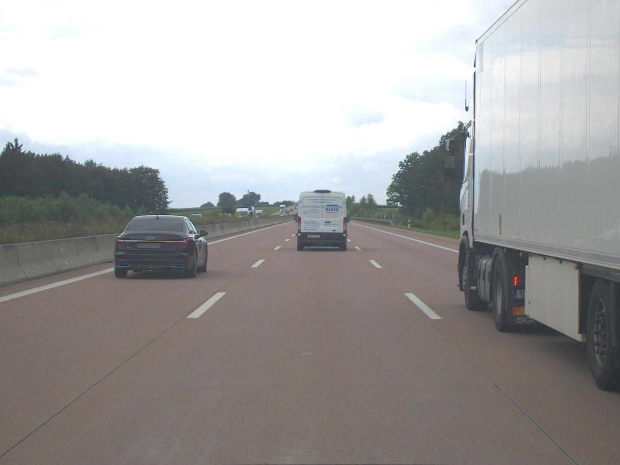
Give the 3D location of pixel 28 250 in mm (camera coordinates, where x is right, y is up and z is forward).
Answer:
(-6160, -397, 29181)

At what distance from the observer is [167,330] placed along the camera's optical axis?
1706 cm

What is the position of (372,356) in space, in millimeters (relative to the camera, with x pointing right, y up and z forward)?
(665, -1310, 14088)

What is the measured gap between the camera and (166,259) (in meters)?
27.5

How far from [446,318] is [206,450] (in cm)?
1095

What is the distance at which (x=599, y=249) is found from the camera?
1118 cm

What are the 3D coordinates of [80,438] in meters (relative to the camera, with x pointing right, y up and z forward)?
(-1.55, -1.38, 9.01)

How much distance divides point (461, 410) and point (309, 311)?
10.1 meters

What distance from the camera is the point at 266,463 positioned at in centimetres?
812

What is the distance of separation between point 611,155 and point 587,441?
2854mm

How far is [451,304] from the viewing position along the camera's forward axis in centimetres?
2200

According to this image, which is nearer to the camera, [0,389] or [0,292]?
[0,389]

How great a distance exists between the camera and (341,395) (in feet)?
36.4

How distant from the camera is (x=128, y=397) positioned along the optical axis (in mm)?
10992

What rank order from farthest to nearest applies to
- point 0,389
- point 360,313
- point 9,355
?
point 360,313
point 9,355
point 0,389

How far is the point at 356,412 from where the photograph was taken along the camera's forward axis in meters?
10.2

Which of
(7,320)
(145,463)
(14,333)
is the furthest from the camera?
(7,320)

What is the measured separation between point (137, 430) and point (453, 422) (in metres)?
2.31

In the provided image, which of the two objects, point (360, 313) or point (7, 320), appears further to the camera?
point (360, 313)

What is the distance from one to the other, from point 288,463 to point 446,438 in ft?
4.54

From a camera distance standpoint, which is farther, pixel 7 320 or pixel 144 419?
pixel 7 320

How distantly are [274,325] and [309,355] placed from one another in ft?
11.5

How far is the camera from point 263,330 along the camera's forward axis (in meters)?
17.1
